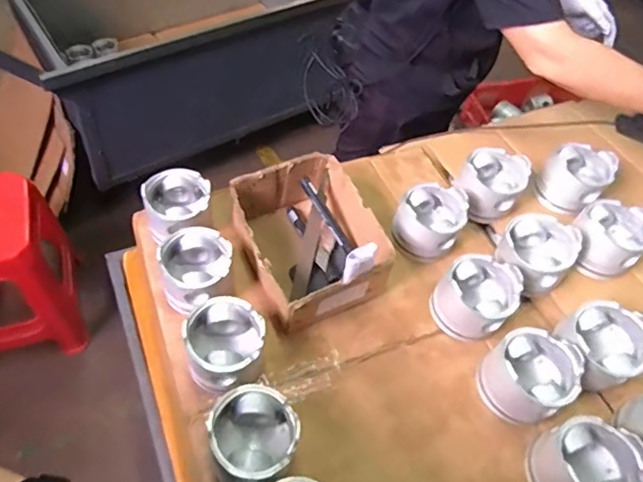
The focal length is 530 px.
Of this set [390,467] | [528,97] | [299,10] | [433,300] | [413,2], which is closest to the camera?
[390,467]

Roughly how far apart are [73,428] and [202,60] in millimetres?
1142

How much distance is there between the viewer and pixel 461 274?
723 millimetres

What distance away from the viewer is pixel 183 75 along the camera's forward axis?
4.926 ft

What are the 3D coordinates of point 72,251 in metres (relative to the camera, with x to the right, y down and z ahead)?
(-0.805, 0.035, 1.657)

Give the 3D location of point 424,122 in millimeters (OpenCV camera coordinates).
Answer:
(222, -260, 1161)

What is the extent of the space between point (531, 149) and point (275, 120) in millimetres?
1013

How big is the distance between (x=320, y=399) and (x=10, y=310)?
1.29m

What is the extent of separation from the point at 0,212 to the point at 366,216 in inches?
39.70

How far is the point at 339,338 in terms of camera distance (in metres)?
0.72

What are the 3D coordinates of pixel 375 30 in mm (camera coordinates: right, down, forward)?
(107, -421, 1042)

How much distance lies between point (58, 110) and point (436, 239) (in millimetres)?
1315

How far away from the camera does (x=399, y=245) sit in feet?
2.61

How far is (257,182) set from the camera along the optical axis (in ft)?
2.47

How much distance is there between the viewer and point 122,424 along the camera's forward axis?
1.65 m

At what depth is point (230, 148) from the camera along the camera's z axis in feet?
5.86

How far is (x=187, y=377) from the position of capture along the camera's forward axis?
649 mm

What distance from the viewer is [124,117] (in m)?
1.50

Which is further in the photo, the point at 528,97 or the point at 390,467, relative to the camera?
the point at 528,97

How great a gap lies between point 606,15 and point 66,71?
1.22 metres

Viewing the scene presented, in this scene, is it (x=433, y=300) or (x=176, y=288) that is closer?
(x=176, y=288)

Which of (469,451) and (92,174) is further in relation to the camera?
(92,174)

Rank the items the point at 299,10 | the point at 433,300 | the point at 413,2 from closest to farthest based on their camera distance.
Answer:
the point at 433,300 → the point at 413,2 → the point at 299,10
